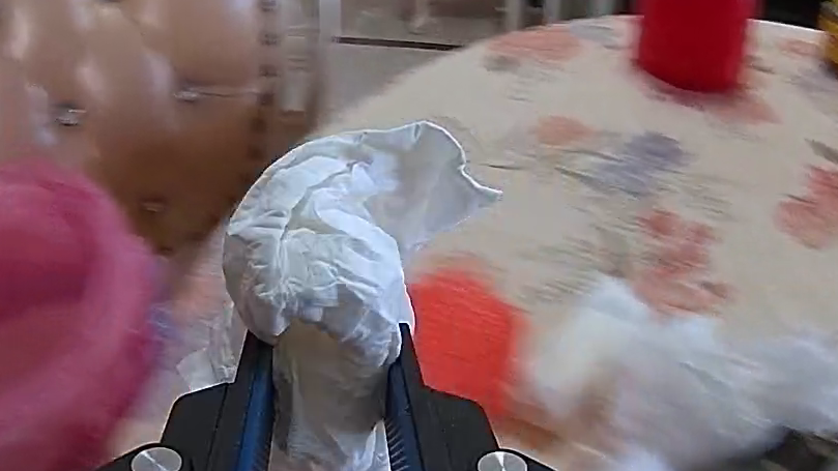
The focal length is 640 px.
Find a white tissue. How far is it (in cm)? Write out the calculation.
Location: (323, 236)
Endpoints: (224, 249), (402, 322)
Size in the image = sqrt((402 - 224)**2 + (322 - 249)**2) = 192 px
Actual size ~ 3.6 cm
Distance = focal length * actual size / size in the image = 640 * 3.6 / 192 = 12.0 cm
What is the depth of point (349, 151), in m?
0.14
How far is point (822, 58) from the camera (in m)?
0.66
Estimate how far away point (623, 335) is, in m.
0.30
